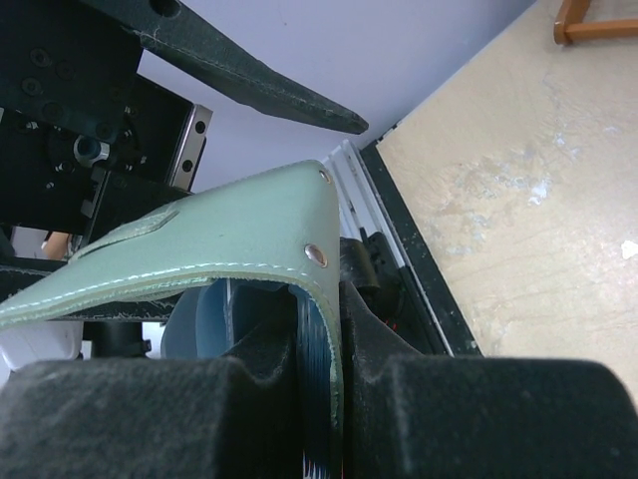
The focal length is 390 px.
Q1. The surface at x=144, y=342 or the surface at x=322, y=48: which one is farther away from the camera?
A1. The surface at x=322, y=48.

Q2. The surface at x=23, y=224 or the surface at x=538, y=53: which one is farther away from the camera?
A2. The surface at x=538, y=53.

Q3. The surface at x=251, y=161 or the surface at x=300, y=118: which one is farther away from the camera?
A3. The surface at x=251, y=161.

Q4. Are the camera and the surface at x=279, y=303 less than 20cm apart? Write 1 for yes and 0 for no.
A4. 1

Q5. what is distance between the surface at x=144, y=342 and the surface at x=251, y=161
Answer in cm.
A5. About 35.8cm.

